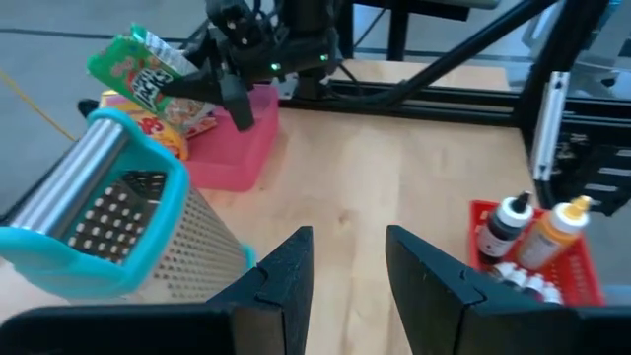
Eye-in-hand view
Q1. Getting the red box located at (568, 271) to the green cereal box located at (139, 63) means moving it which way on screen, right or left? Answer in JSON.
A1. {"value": "left"}

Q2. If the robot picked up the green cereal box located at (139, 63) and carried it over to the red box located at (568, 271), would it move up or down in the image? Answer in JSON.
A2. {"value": "down"}

